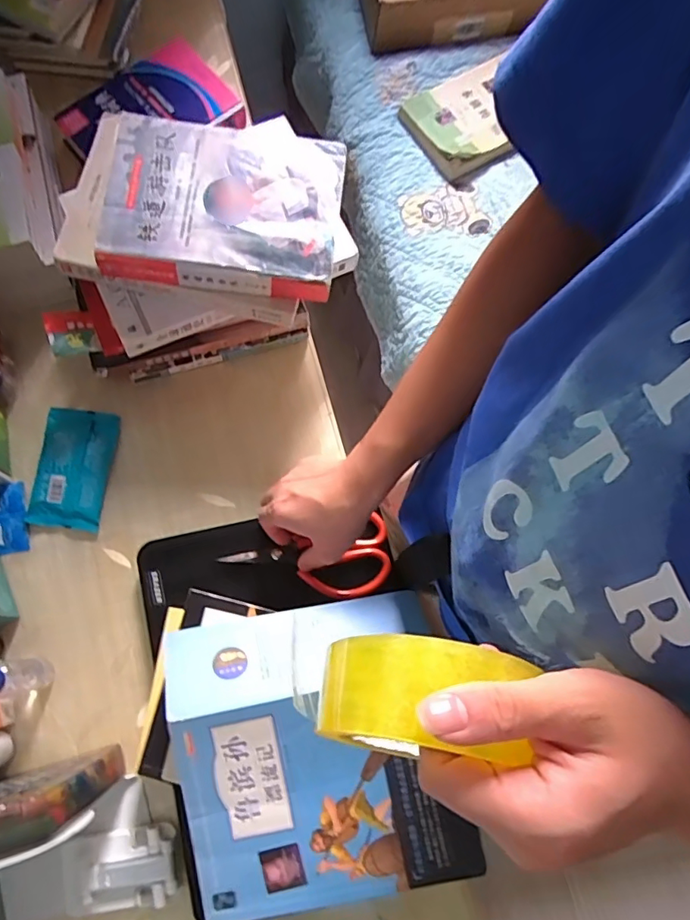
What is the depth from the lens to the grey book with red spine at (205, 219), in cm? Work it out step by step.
Edges: (97, 225), (344, 225)
Real size parallel to the image plane ≈ 22.5 cm
Size in pixels = 344 - 97 = 247 px
Focal length ≈ 520 px
Depth = focal length × real size / size in pixels = 520 × 22.5 / 247 = 47.4 cm
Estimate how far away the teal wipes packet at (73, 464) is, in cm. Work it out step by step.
Edges: (85, 409), (60, 529)
Real size parallel to the image plane ≈ 13.4 cm
Size in pixels = √((85 - 60)² + (529 - 409)²) = 123 px
Depth = focal length × real size / size in pixels = 520 × 13.4 / 123 = 56.7 cm
